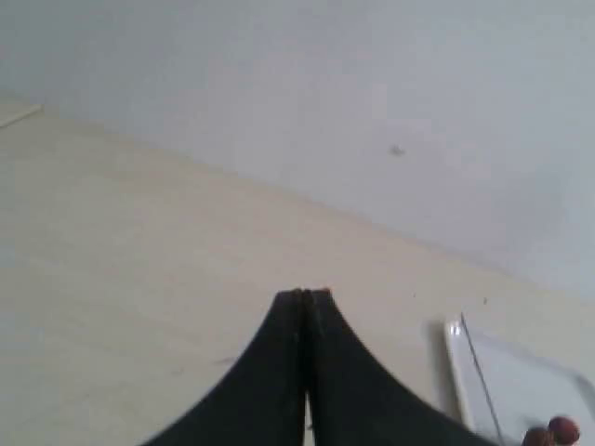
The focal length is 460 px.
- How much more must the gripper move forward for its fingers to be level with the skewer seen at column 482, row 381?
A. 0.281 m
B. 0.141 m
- A
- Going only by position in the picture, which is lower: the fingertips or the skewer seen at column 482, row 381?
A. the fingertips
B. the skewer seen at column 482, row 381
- B
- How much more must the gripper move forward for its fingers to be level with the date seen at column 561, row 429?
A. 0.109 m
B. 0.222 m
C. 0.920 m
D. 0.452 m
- B
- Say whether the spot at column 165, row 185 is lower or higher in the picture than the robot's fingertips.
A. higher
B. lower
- A
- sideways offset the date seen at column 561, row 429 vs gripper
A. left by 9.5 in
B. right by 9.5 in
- B
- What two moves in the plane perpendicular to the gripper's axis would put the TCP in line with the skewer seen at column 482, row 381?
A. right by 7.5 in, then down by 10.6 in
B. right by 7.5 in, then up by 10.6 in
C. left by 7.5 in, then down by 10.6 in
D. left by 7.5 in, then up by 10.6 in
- A
